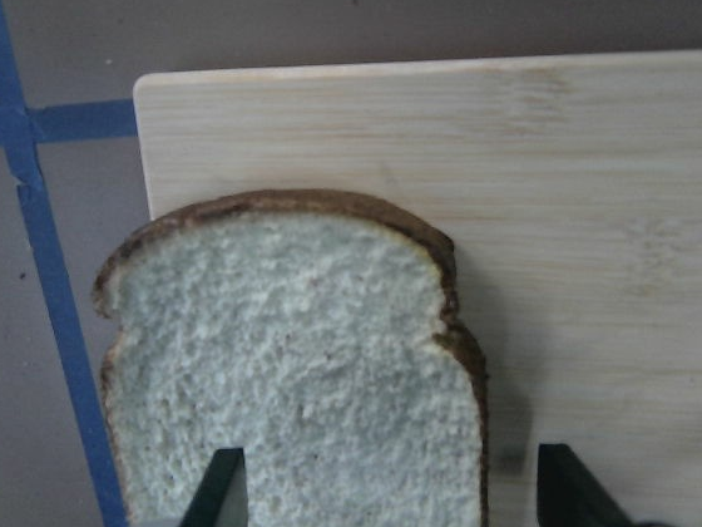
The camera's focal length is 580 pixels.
At what distance from the camera does the spot at x=13, y=237 appear? Tell me briefly.
Answer: Roughly 0.176 m from the viewpoint.
At what distance from the camera does the spot at x=220, y=431 appear? Tell me briefly.
Answer: Roughly 0.156 m from the viewpoint.
At what distance from the camera does the spot at x=455, y=107 appear? Tell me briefly.
Answer: Roughly 0.134 m from the viewpoint.
